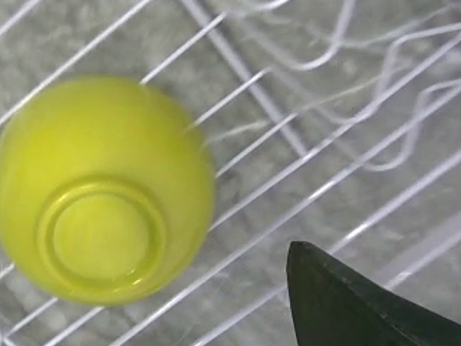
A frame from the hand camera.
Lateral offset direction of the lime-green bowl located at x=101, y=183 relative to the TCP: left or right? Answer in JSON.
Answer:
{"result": "left"}
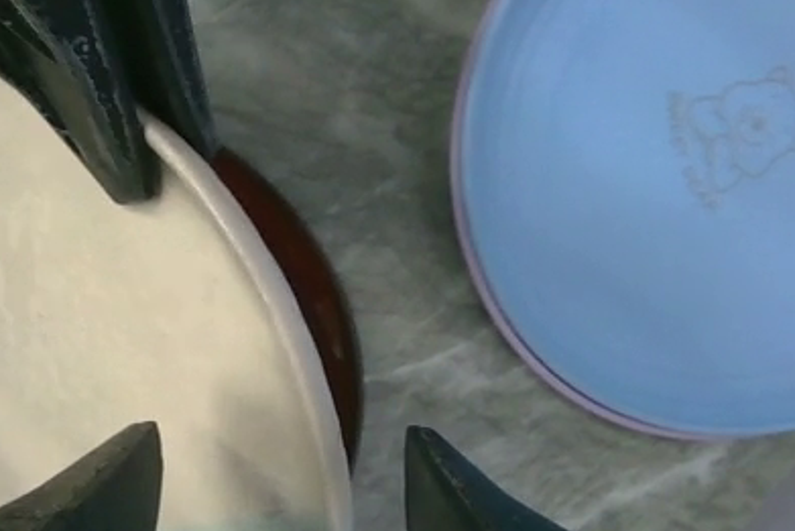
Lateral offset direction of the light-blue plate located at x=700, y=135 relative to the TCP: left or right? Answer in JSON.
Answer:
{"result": "right"}
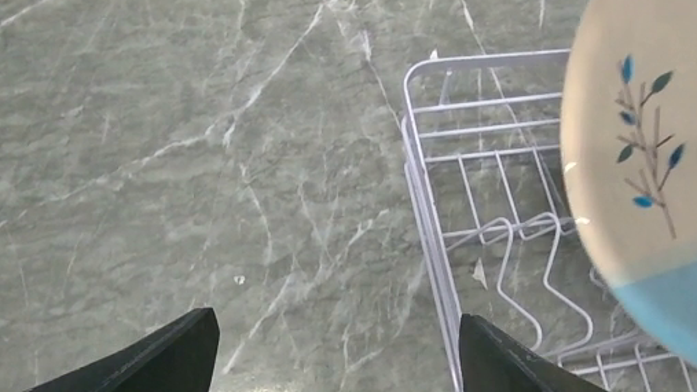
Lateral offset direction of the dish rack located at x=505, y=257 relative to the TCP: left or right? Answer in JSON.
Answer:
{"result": "right"}
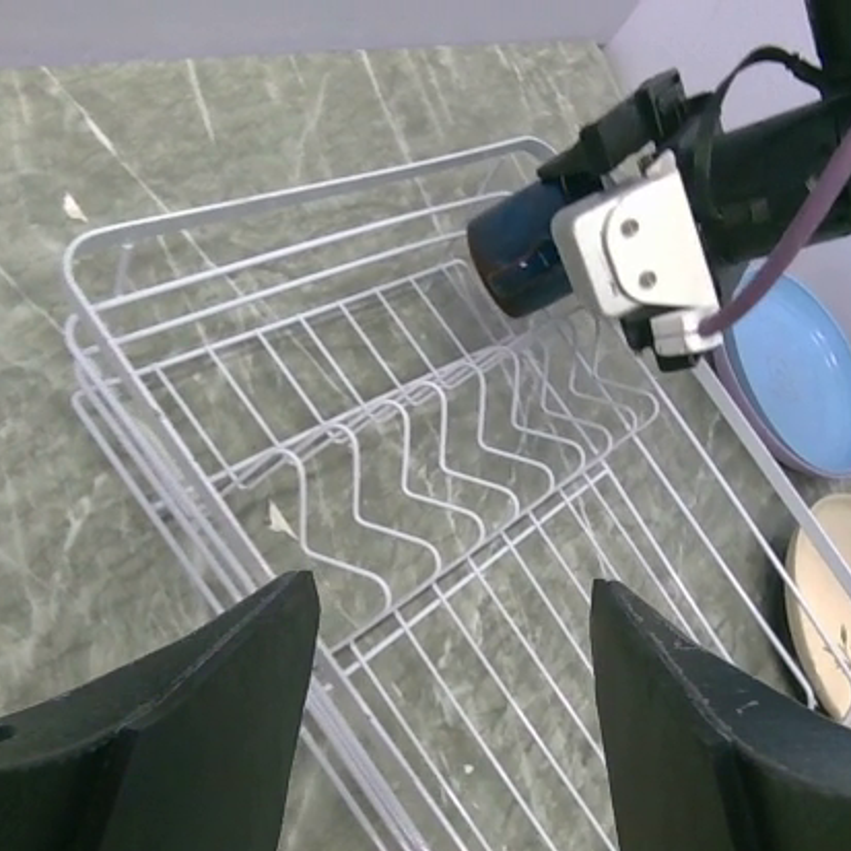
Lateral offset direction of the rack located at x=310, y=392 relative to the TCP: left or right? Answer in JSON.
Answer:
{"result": "left"}
